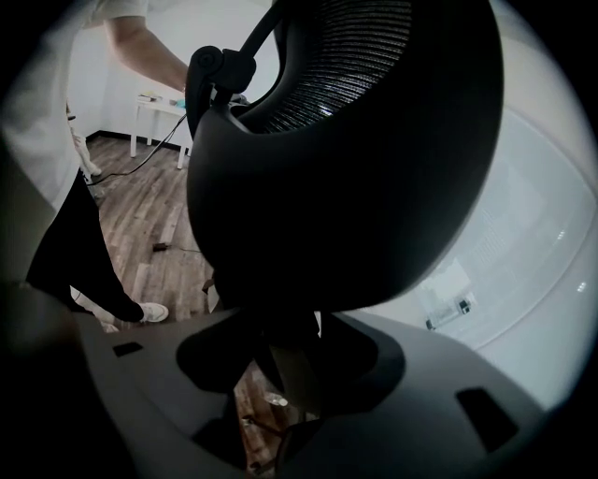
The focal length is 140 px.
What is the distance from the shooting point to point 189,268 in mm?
929

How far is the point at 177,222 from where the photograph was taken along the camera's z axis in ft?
3.515

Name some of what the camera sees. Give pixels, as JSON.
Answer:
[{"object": "backrest", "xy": [346, 158]}]

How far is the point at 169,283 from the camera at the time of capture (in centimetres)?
77.0

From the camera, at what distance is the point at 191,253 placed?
3.299ft

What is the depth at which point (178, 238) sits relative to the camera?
1.008 metres
